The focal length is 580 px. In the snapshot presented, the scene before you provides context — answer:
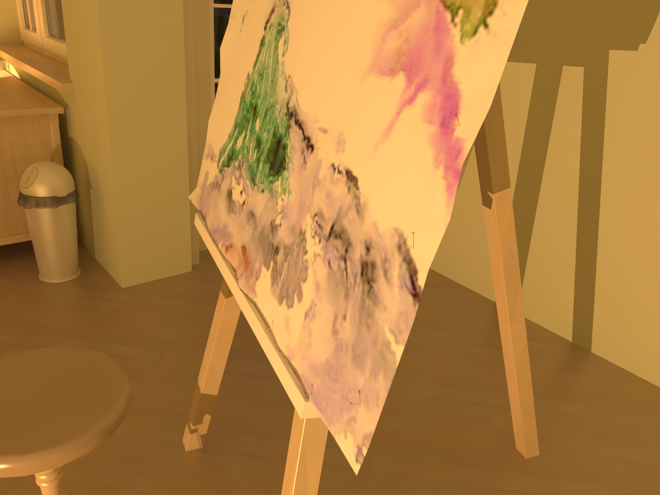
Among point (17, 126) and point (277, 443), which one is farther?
point (17, 126)

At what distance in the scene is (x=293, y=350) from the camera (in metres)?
0.94

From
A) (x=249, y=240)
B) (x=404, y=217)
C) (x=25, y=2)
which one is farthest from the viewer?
(x=25, y=2)

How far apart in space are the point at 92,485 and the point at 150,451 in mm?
182

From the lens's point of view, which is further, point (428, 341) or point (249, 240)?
point (428, 341)

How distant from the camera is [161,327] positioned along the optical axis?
7.75ft

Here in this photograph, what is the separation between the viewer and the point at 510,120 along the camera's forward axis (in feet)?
8.15

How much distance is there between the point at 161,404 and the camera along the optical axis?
1937 millimetres

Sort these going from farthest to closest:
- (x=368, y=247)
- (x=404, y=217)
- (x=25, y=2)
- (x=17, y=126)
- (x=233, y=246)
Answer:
(x=25, y=2), (x=17, y=126), (x=233, y=246), (x=368, y=247), (x=404, y=217)

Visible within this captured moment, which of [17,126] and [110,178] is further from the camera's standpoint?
[17,126]

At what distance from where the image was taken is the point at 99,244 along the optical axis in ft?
9.13

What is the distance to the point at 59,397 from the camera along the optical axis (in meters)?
1.15

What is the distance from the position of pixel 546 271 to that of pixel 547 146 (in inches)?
20.9

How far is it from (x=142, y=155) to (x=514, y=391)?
174cm

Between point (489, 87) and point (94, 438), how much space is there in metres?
0.89

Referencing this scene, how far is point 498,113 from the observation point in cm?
125

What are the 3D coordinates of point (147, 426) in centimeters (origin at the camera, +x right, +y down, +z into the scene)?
(-58, 56, 184)

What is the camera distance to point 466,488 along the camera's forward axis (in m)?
1.69

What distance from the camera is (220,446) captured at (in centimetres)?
178

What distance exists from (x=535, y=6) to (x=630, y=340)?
136 centimetres

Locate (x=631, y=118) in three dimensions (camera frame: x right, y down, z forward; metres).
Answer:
(1.08, -0.46, 2.09)

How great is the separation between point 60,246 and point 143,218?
1.29ft

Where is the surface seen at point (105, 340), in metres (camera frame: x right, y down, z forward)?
(-0.87, 0.36, 2.25)
